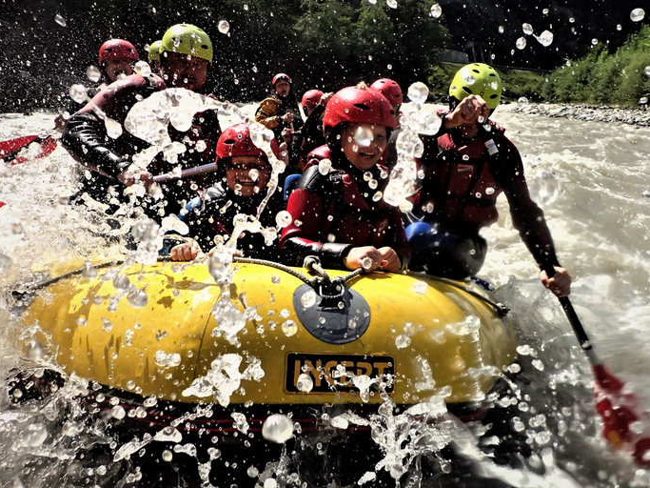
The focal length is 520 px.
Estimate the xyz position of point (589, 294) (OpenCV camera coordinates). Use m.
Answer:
(2.28, 0.44, 4.41)

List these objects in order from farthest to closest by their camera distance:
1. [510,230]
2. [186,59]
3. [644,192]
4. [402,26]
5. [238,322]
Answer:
[402,26] > [644,192] > [510,230] > [186,59] > [238,322]

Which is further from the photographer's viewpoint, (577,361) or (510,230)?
(510,230)

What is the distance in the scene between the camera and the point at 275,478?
2212mm

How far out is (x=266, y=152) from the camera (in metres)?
2.91

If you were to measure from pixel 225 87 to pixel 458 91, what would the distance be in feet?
65.3

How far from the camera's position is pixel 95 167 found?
10.8ft

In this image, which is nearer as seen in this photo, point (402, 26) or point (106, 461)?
point (106, 461)

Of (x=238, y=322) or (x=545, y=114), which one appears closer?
(x=238, y=322)

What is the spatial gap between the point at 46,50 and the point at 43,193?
753 inches

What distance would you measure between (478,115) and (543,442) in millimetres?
1870

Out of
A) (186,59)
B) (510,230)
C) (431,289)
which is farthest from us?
(510,230)

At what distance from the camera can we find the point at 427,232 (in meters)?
3.33

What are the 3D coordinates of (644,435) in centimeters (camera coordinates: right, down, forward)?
(156, 93, 249)

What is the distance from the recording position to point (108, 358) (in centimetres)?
211

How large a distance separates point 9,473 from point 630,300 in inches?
174

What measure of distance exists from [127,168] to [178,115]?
0.56m

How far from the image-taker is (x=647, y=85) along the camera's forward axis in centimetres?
1848

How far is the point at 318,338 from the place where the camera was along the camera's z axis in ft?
6.72

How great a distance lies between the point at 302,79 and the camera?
83.0 feet

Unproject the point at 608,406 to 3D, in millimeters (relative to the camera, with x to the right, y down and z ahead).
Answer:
(1520, 870, 2739)

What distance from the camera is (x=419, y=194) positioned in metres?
3.42

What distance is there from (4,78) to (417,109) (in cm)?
1656
